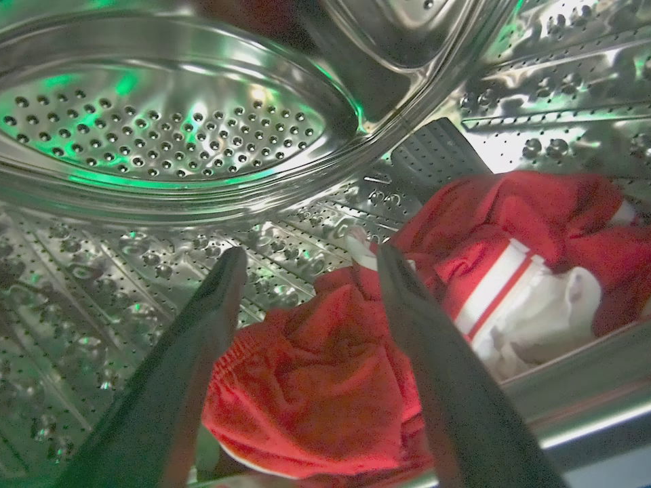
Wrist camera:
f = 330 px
From the lens, pixel 602,451 is about 4.6 inches away.
Measured from the camera, the closer of pixel 367,205 and pixel 34,298 is pixel 34,298.
The camera is separated from pixel 584,317 by 6.0 inches.
Of pixel 74,301 and pixel 399,436, the more remote from the camera is pixel 74,301.
Pixel 333,407 appears at a camera distance of 6.1 inches.
